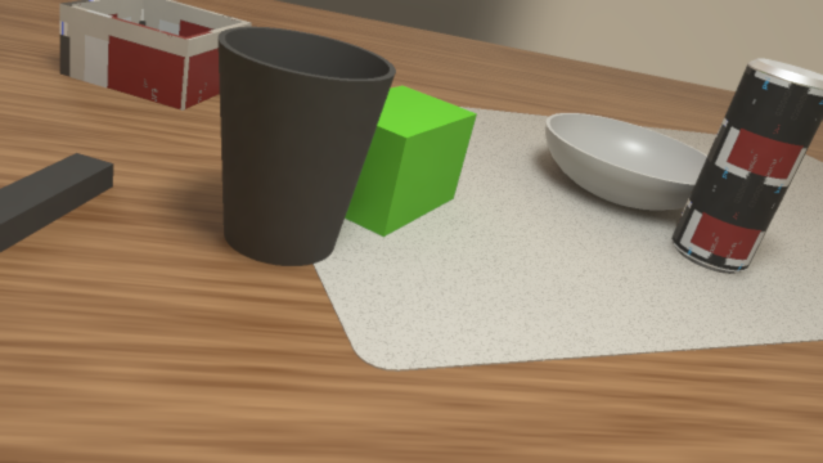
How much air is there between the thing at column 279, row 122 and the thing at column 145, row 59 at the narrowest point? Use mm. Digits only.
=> 158
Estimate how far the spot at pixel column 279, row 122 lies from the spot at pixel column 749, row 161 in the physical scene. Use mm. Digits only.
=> 295
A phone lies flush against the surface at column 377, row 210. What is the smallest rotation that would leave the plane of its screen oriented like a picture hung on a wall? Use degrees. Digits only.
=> 0
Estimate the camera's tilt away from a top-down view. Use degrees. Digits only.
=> 64
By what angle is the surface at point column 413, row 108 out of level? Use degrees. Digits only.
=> 0
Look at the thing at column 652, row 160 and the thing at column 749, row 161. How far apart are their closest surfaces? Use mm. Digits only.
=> 6
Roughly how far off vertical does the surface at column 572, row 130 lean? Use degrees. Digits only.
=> 29
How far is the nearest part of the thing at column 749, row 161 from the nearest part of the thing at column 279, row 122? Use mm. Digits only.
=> 231
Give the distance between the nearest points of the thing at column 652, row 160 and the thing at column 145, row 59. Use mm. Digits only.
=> 259
